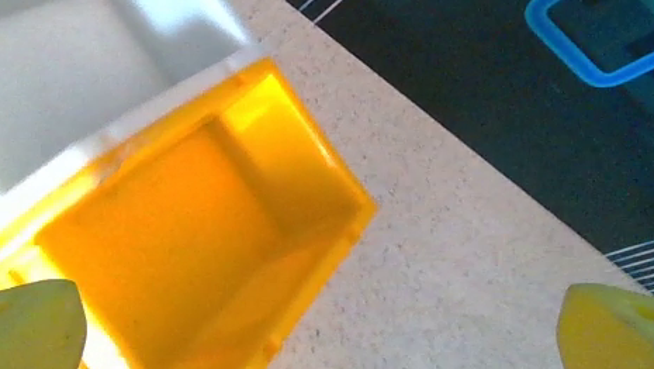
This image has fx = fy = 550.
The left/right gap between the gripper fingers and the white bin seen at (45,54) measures 16.8 centimetres to the left.
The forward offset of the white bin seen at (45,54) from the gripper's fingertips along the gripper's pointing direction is 24.0 centimetres.
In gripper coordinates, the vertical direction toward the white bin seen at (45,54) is down.
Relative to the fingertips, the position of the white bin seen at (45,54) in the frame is higher.
